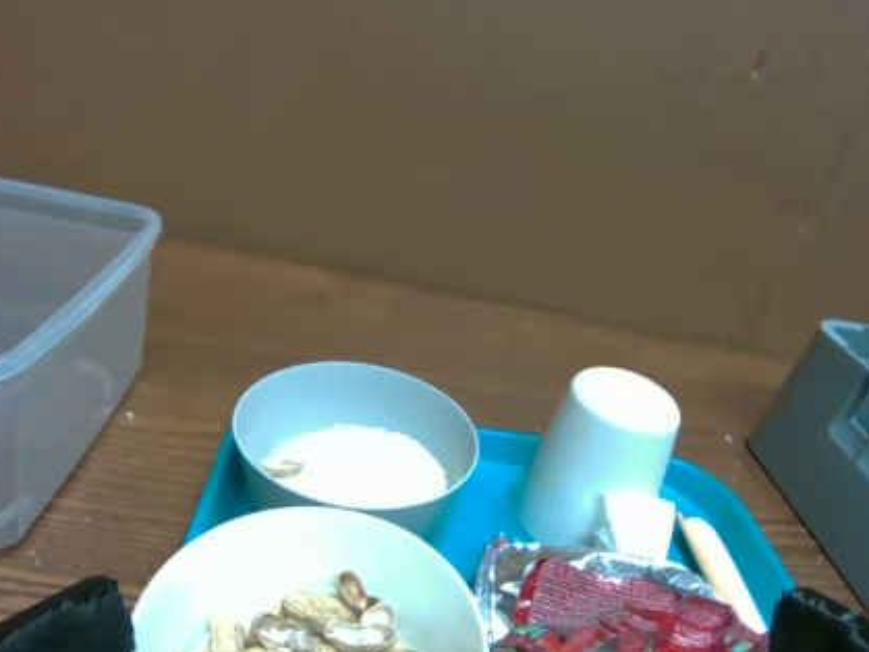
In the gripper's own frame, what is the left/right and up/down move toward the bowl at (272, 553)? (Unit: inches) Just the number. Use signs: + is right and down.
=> [-2.8, 4.3]
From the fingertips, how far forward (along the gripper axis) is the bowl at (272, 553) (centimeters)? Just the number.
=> 13.7
